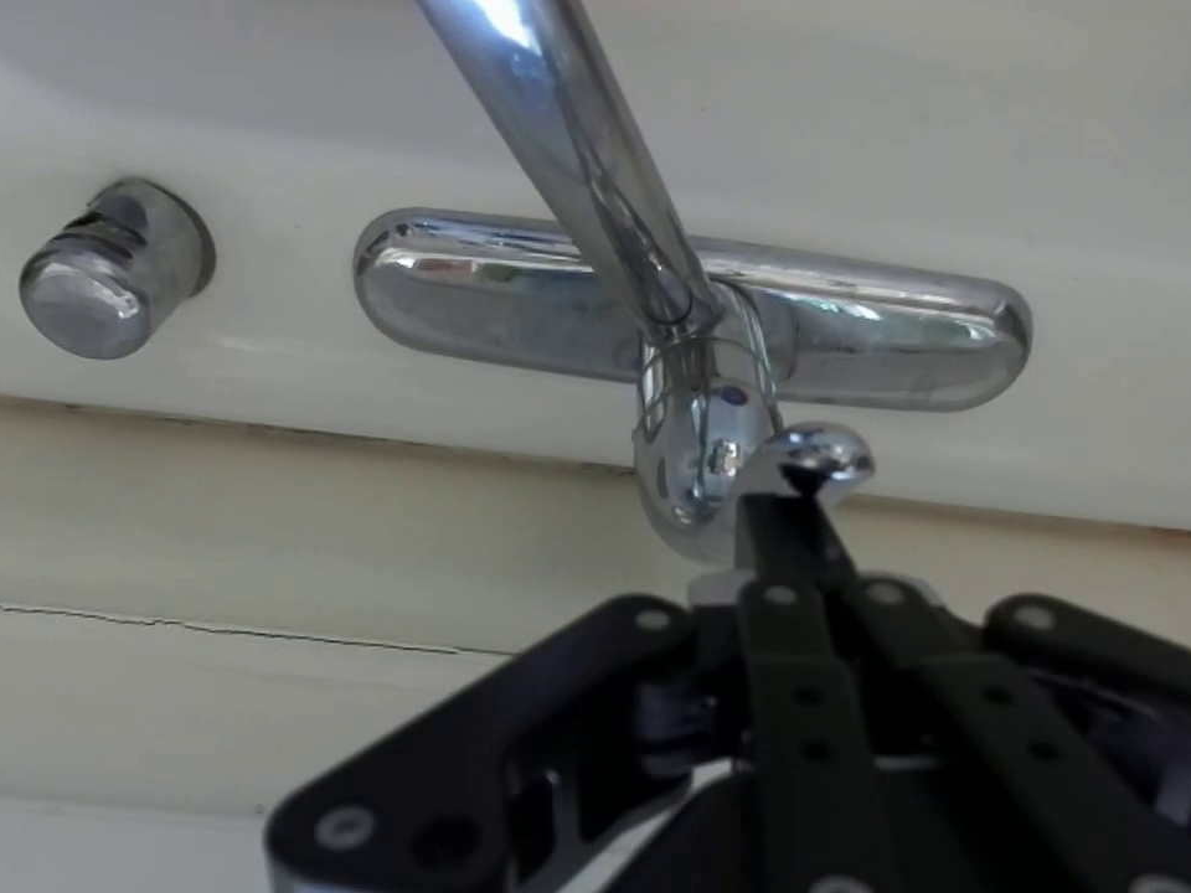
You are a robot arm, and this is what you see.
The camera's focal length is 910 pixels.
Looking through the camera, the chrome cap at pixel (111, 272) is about 29.5 cm away.
